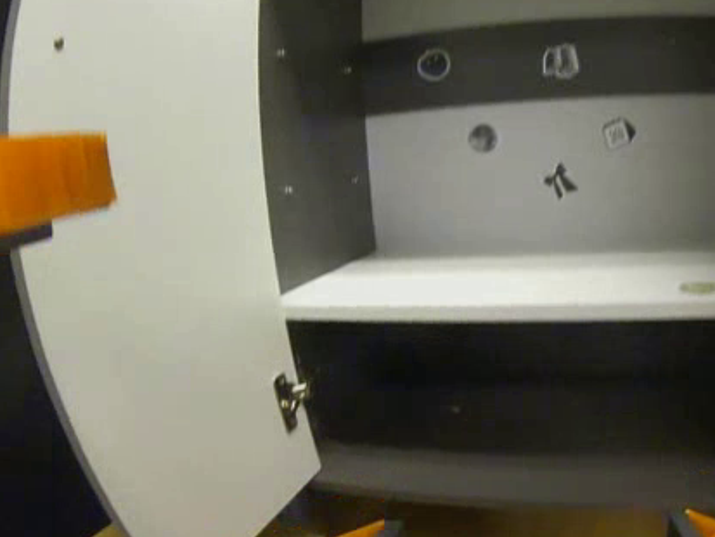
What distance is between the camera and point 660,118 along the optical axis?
572mm

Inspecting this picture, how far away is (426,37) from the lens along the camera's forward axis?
2.226 ft

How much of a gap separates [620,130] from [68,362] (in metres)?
0.630

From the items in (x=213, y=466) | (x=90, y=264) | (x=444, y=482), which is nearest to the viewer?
(x=90, y=264)

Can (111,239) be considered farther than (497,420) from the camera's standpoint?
No

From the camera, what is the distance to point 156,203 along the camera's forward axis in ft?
1.291

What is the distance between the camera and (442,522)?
601mm

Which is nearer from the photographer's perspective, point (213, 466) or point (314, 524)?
point (213, 466)

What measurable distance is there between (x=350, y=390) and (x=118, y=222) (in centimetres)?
39.7

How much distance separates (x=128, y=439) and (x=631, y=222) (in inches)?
23.63

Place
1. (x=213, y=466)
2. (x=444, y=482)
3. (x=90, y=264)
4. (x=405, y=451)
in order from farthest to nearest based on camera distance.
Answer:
(x=405, y=451) → (x=444, y=482) → (x=213, y=466) → (x=90, y=264)

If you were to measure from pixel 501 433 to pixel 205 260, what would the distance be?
37.0cm

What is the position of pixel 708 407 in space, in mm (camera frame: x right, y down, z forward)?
(388, 184, 516)

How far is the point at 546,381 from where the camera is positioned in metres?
0.673

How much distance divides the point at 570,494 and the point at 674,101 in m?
0.522

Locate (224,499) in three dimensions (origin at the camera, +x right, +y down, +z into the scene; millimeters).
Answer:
(-125, 212, 421)

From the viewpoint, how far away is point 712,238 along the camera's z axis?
57.5 cm

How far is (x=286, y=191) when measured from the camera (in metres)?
0.568

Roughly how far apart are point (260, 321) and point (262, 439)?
0.120 metres

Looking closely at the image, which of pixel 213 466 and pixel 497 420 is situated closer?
pixel 213 466

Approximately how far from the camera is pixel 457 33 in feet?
2.165

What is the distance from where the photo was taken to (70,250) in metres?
0.322

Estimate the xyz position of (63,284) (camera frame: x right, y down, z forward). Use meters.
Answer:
(-0.191, 0.010, 0.316)
